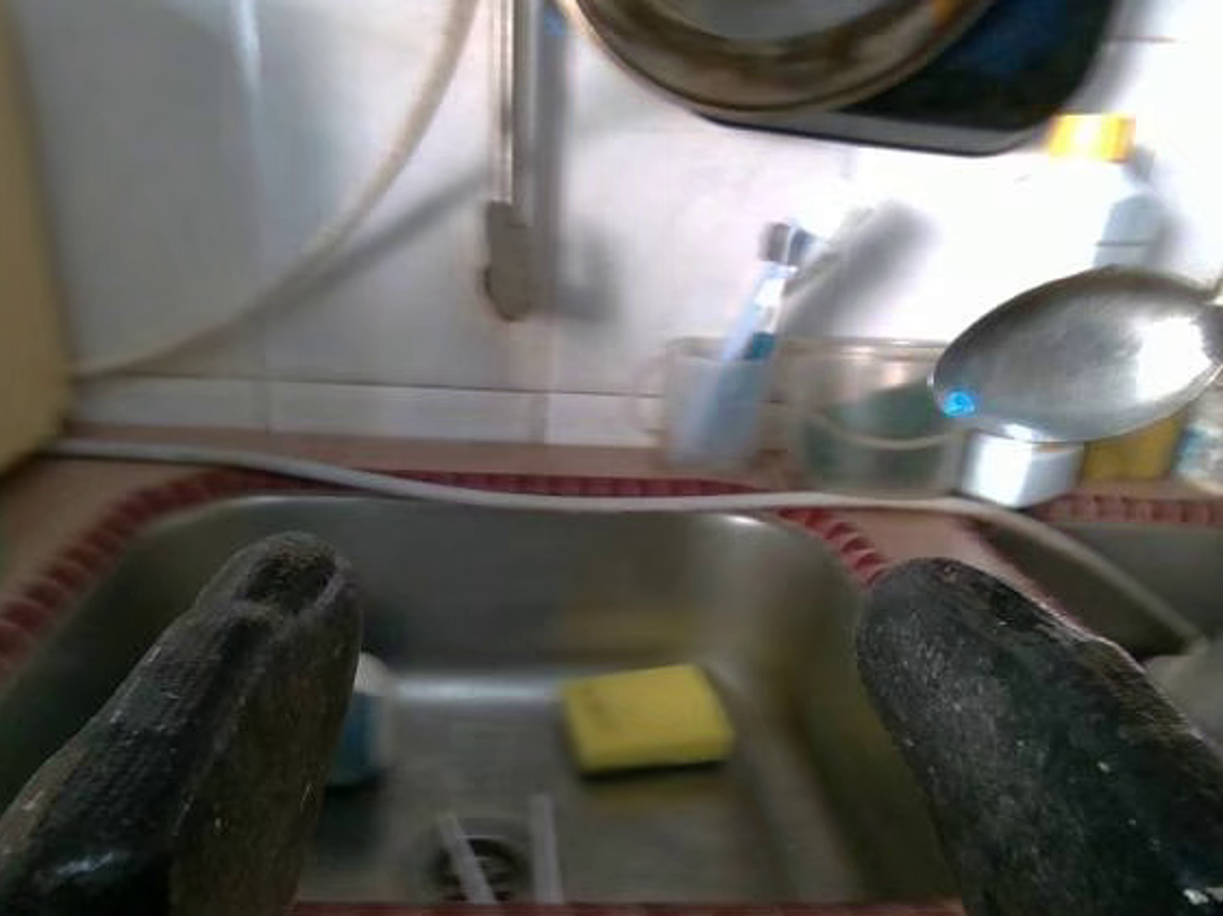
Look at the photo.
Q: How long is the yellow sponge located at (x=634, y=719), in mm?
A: 98 mm end to end.
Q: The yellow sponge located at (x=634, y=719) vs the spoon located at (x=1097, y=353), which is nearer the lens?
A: The spoon is closest.
